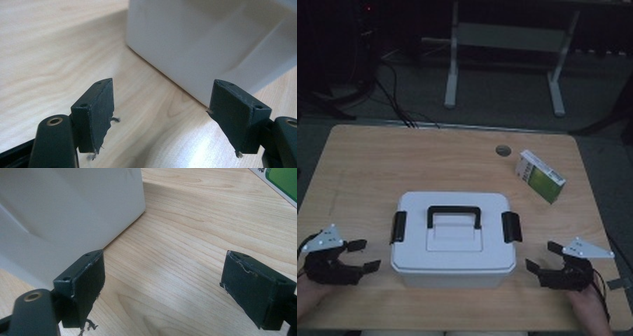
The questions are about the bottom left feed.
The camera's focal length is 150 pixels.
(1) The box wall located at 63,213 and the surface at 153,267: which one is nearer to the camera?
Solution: the box wall located at 63,213
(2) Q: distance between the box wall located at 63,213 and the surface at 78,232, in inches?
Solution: 0.9 in
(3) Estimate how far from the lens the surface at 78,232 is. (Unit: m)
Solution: 0.133 m
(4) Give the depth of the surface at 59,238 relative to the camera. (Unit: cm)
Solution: 12.0 cm
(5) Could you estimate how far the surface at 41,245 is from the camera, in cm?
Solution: 10.9 cm
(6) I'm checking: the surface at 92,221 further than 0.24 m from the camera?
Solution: no
